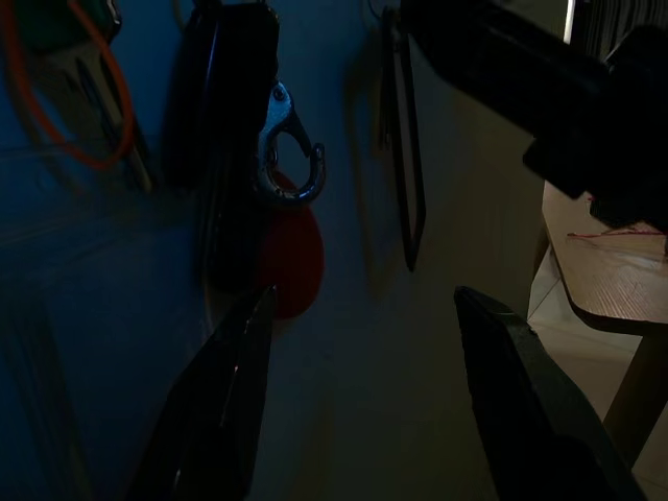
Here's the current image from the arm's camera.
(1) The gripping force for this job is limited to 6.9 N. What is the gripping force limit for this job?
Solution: 6.9 N
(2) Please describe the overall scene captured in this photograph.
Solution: The view is dim and shows two dark gripper fingers in front of a blue surface with several items hanging on it, including a metal hook-shaped clip and a rounded red object. A black loop hangs nearby, and an orange cord is visible at the upper left. On the right, part of a wooden surface stands above a pale floor.
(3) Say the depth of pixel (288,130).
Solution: About 0.114 meters
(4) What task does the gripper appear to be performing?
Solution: Apparently reaching towards hanging items
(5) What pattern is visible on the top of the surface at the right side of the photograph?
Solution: Wood grain
